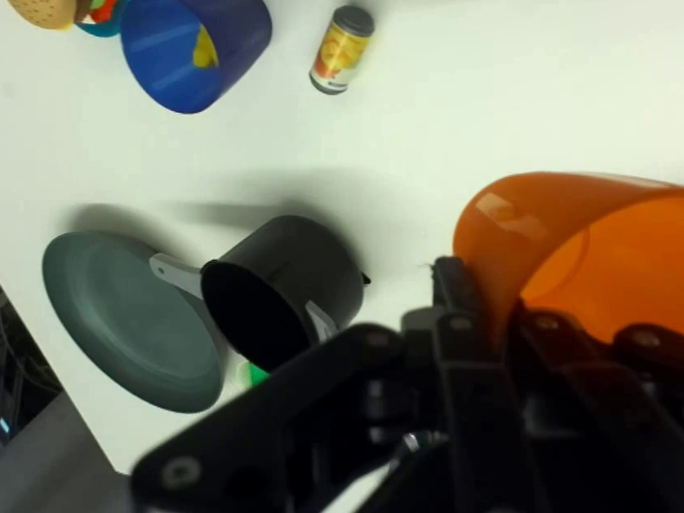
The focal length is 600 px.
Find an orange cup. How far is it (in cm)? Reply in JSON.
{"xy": [620, 250], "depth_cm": 19.3}
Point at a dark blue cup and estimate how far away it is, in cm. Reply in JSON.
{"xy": [148, 33], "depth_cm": 39.3}
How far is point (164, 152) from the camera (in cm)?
53.4
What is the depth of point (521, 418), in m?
0.091
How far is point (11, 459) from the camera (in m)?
1.571
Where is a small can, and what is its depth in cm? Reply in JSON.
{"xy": [352, 26], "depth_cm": 36.5}
